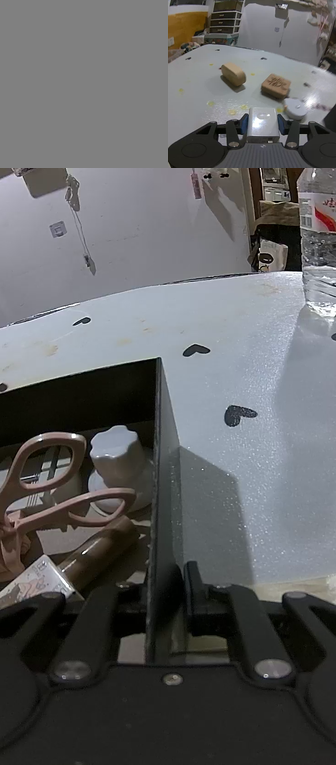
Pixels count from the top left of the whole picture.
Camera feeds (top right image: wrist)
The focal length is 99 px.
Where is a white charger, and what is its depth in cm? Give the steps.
Position in the image: (262, 123)
Edges: (247, 125), (278, 125)
Apparent size = 278 - 247 = 31 px
Physical size ~ 3.9 cm
Distance = focal length * physical size / apparent size = 99 * 3.9 / 31 = 12.5 cm
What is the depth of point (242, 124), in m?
0.105
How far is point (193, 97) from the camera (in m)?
0.186
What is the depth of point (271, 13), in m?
0.871
